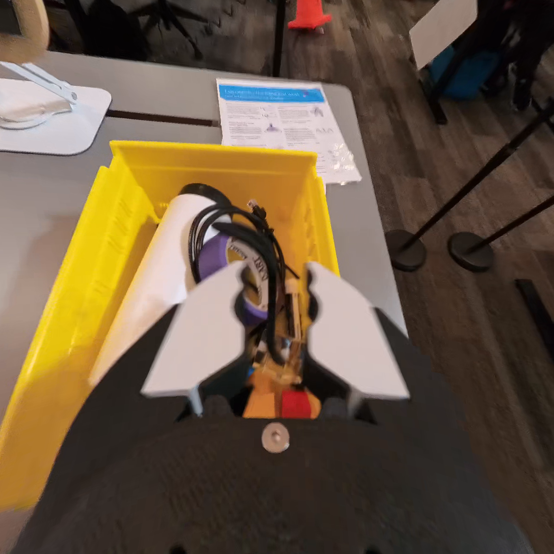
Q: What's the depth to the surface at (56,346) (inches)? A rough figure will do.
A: 6 inches
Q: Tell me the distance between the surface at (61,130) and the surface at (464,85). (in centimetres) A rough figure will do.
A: 267 centimetres
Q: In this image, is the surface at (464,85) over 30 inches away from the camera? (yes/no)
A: yes
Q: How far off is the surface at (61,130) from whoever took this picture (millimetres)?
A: 364 millimetres
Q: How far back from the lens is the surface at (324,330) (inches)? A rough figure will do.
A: 3 inches
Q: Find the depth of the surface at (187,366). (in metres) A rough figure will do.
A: 0.07 metres
